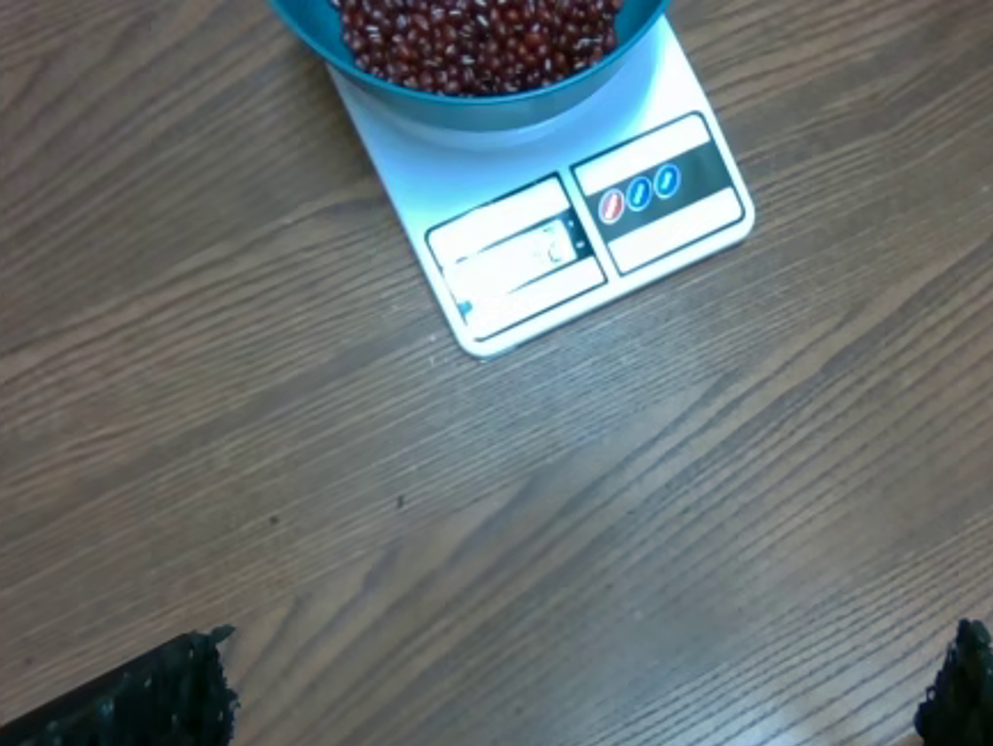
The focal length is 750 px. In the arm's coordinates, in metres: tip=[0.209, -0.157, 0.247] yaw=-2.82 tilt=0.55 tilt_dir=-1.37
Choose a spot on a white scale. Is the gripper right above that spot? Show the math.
White scale: at (558, 210)
Going straight down, the gripper lands at: (548, 536)
Error right in the image ≈ 0.001 m
Error up in the image ≈ 0.149 m
Image right, in the arm's axes = (cos(yaw), sin(yaw)) = (cos(-2.82), sin(-2.82)) = (-0.949, -0.316)
Image up, in the arm's axes = (-sin(yaw), cos(yaw)) = (0.316, -0.949)
Move = error right * image right + error up * image up = 0.001 * (-0.949, -0.316) + 0.149 * (0.316, -0.949) = (0.046, -0.142) m
Goal = tip + move = (0.209, -0.157) + (0.046, -0.142) = (0.255, -0.299) m
Distance to move = sqrt(0.046^2 + (-0.142)^2) = 0.149 m
Lined up (within 0.02 m)? 0.149 >= 0.02, so no
